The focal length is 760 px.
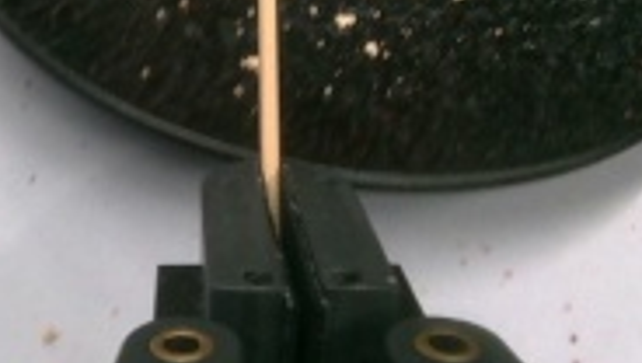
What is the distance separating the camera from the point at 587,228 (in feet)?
0.580

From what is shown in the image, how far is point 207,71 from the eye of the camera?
0.158m

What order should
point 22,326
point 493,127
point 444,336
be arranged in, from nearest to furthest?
point 444,336 → point 22,326 → point 493,127

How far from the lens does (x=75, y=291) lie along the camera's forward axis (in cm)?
14.4

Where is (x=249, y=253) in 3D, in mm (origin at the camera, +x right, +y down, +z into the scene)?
(-8, 8, 84)

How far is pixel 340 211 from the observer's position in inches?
3.65

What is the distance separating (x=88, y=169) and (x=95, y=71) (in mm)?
24

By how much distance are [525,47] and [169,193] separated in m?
0.089

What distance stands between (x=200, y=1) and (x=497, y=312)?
3.69 inches

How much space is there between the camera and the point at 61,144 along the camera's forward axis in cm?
16.0

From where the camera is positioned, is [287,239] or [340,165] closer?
[287,239]

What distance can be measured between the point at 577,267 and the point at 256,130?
0.075 m

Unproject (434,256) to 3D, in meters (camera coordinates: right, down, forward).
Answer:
(0.023, 0.016, 0.165)

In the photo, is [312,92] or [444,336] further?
[312,92]

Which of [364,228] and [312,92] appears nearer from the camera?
[364,228]

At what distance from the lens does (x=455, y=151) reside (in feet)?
0.504

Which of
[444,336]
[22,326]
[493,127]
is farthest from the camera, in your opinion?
[493,127]

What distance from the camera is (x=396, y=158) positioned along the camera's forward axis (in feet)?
0.488

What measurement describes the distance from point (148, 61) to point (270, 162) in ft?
0.197

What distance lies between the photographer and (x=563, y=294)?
167 mm

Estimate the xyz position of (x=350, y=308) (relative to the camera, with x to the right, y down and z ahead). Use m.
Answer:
(0.003, 0.013, 0.077)

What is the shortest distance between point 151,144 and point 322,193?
7.9cm

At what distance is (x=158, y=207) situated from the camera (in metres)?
0.157
